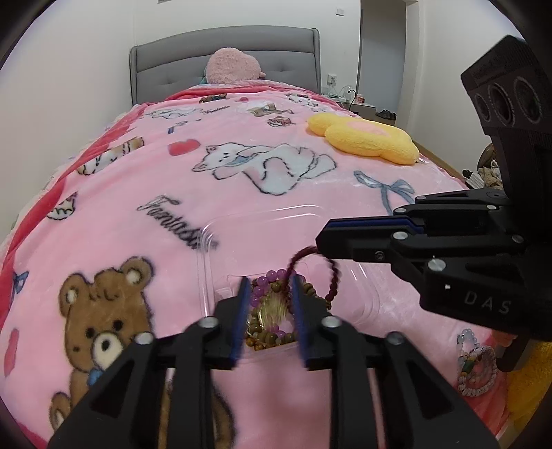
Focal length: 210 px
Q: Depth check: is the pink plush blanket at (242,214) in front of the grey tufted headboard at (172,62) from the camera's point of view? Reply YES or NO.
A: YES
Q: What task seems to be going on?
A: Beaded bracelets are being put into or taken out of a clear plastic container on a bed.
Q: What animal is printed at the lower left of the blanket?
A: A brown teddy bear
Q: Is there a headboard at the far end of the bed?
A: Yes, a grey one
